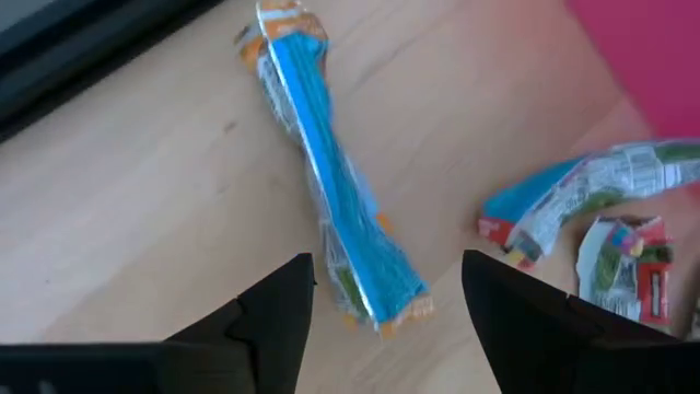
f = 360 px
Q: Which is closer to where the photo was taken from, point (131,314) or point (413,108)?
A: point (131,314)
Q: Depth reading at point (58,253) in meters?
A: 0.147
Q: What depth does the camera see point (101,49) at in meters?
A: 0.147
